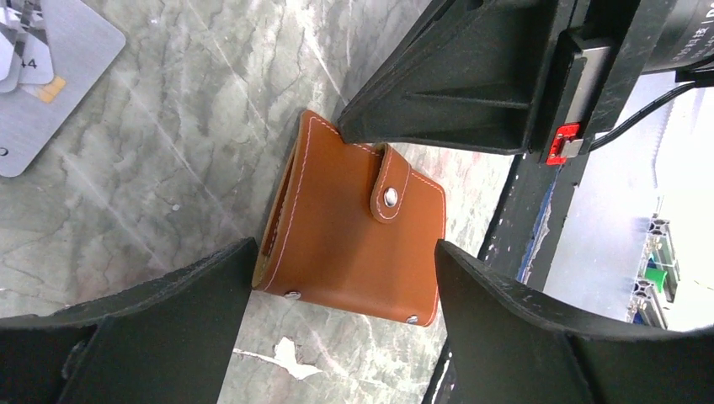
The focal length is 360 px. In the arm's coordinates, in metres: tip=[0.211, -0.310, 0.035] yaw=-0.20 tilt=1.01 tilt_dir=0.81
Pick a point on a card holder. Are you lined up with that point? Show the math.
Card holder: pixel (358, 219)
Where the gripper would land, going straight down: (324, 242)
Error right in the image ≈ 0.021 m
Error up in the image ≈ 0.008 m
Image right, in the arm's axes = (cos(yaw), sin(yaw)) = (cos(-0.20), sin(-0.20)) = (0.980, -0.199)
Image up, in the arm's axes = (-sin(yaw), cos(yaw)) = (0.199, 0.980)
Move = error right × image right + error up × image up = 0.021 × (0.980, -0.199) + 0.008 × (0.199, 0.980) = (0.022, 0.004) m
Goal = tip + move = (0.211, -0.310) + (0.022, 0.004) = (0.233, -0.306) m
Length of the move = √(0.022² + 0.004²) = 0.022 m
Lined up (within 0.02 m)? 0.022 ≥ 0.02, so no
